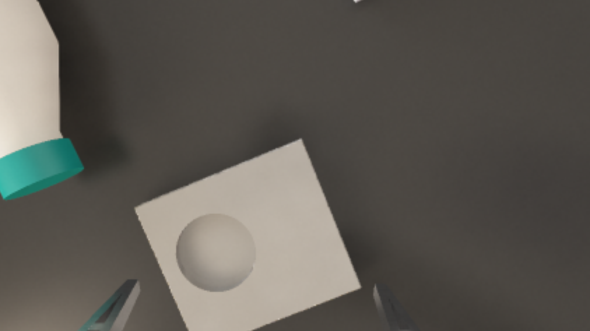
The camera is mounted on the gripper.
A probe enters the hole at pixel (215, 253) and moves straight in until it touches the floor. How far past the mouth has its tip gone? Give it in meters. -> 0.005
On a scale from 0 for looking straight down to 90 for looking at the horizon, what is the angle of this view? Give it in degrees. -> 5
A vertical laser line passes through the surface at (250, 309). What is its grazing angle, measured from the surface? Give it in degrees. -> 90
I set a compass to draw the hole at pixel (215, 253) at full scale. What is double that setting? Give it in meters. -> 0.036
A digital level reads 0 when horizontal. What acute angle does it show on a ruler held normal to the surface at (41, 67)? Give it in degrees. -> 10
